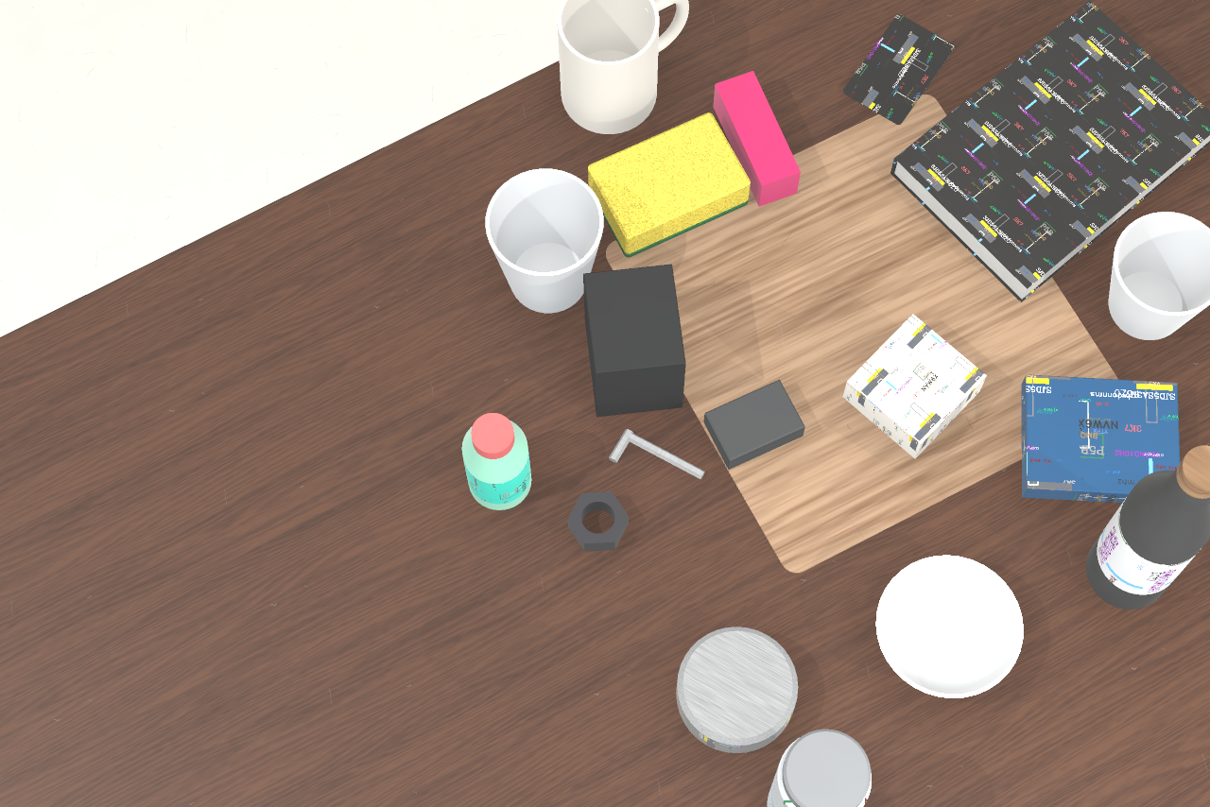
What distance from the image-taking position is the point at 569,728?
1.562m

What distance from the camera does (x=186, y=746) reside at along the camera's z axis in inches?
61.39

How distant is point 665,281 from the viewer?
1.581 metres

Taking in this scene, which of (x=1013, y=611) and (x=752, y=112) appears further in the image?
(x=752, y=112)

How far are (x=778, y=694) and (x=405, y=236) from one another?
0.462 meters

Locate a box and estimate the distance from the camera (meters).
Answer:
[634, 340], 1.565 meters

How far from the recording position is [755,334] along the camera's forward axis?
166.6cm

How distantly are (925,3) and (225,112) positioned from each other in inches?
47.04

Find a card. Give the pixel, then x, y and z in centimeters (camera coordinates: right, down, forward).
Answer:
(898, 69), at (23.3, -26.6, 174.3)

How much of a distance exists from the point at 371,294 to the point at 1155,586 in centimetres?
62.1

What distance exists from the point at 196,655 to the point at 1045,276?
27.39 inches

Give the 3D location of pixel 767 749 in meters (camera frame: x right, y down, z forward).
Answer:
(0.115, 0.246, 1.556)

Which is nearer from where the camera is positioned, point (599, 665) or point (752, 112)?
point (599, 665)

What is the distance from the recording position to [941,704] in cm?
156.7

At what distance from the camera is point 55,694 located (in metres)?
1.573

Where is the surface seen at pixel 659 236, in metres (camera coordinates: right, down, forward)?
(0.042, -0.128, 1.678)

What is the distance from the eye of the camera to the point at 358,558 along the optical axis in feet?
5.274

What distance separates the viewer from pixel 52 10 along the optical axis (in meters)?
2.766
